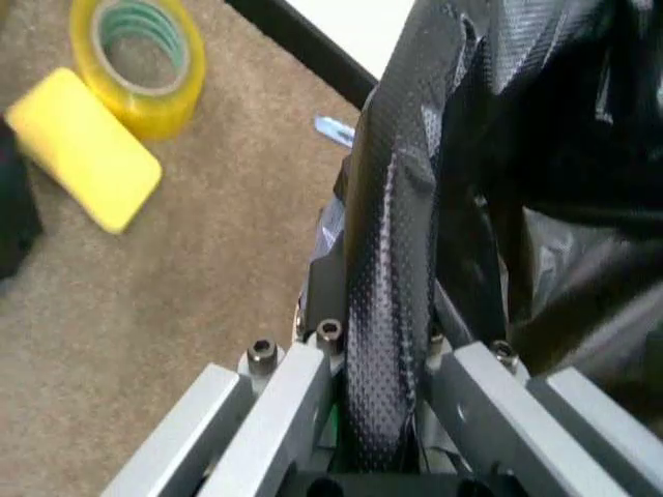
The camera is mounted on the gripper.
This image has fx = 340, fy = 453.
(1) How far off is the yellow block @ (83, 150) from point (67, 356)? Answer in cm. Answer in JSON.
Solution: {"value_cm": 13.9}
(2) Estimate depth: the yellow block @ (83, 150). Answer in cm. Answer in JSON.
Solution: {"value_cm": 30.5}
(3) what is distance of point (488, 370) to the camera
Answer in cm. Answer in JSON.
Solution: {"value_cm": 7.7}
